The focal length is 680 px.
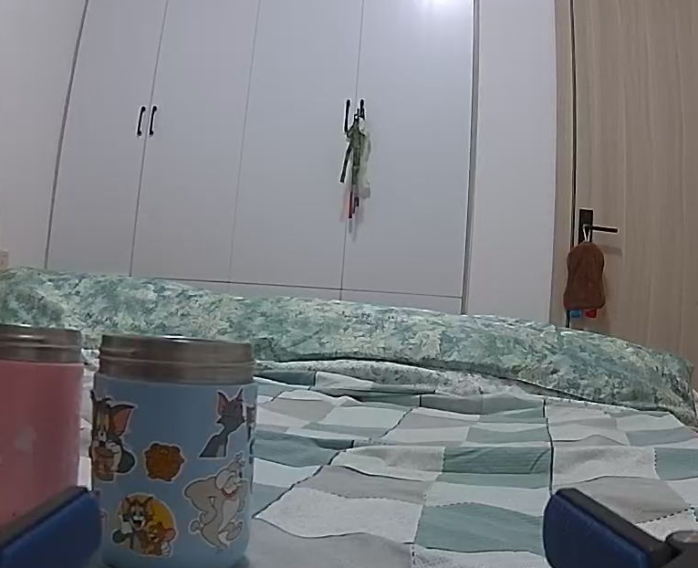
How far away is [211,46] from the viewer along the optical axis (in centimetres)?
256.3

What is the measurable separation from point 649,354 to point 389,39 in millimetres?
1671

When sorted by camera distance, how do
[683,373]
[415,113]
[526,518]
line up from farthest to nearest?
[415,113]
[683,373]
[526,518]

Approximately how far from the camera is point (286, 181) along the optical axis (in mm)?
2443

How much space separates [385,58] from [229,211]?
0.808m

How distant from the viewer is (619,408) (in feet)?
3.327

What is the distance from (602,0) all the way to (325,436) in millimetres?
2235

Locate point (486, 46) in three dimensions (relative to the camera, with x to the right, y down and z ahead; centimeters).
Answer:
(50.5, -87.5, 235.1)

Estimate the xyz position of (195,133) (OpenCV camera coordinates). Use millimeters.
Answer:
(-586, -584, 2535)

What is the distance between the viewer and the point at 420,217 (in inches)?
92.02

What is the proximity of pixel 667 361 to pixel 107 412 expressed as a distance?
1.137 meters

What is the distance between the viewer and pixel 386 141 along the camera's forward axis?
2.387 meters

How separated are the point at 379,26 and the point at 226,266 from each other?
1068 mm

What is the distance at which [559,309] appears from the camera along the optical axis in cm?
221.9

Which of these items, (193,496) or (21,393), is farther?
(21,393)

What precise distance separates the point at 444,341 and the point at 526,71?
60.44 inches

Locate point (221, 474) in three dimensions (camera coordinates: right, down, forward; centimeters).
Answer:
(-5.7, 8.4, 29.1)

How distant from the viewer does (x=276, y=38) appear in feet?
8.228

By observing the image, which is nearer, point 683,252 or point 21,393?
point 21,393

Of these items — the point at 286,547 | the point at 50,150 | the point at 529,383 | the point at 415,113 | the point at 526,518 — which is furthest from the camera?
the point at 50,150

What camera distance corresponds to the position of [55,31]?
2.556 meters

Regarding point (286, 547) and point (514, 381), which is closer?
point (286, 547)

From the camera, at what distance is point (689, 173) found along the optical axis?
2.171 m
